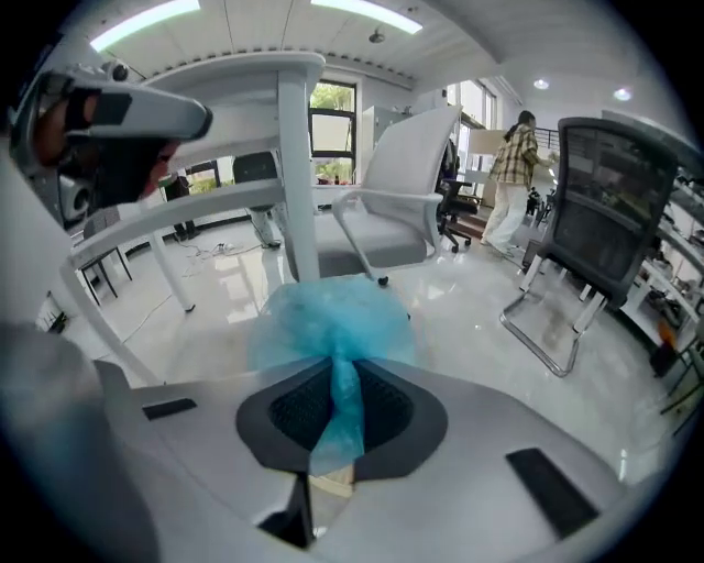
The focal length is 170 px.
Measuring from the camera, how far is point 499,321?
27.61 inches

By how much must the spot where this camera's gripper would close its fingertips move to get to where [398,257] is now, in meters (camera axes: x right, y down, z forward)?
(0.157, -0.106, 0.370)

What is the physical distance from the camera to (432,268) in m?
1.18

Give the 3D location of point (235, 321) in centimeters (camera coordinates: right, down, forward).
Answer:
(-56.4, 23.2, 73.3)

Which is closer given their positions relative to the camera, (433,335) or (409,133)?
(409,133)

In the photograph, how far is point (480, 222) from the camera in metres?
2.00

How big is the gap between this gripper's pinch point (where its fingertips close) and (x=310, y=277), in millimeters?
263

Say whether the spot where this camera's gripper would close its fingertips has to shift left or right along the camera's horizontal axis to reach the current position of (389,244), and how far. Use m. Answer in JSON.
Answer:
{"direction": "right", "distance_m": 0.125}

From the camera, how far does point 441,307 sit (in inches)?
32.72

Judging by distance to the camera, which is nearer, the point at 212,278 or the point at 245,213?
the point at 212,278

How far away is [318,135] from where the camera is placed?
2581 mm

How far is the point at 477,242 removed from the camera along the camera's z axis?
1.70 m

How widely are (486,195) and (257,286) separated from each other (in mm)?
4934

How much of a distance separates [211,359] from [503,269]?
208.7cm

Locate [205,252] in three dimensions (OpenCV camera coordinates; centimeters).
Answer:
(-155.0, -25.5, 147.7)

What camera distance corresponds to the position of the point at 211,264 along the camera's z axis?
125.0 cm

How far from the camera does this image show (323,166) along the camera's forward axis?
2.97 meters

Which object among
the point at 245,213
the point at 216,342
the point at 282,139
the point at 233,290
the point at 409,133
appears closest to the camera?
the point at 282,139

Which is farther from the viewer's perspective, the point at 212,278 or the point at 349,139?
the point at 349,139

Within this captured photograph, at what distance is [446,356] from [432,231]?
1.644 ft

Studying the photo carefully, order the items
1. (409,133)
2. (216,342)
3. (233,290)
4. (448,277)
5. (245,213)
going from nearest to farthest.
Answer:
(409,133) → (216,342) → (233,290) → (448,277) → (245,213)

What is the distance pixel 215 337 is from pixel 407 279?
1.14m

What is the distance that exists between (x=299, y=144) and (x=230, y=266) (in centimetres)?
134.2

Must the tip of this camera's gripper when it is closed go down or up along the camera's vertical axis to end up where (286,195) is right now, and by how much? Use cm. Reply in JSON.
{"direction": "up", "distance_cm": 18.8}

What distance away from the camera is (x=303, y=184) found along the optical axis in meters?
0.25

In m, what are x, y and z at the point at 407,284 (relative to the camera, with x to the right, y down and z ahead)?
(0.378, 0.053, 1.018)

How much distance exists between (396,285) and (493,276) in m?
0.85
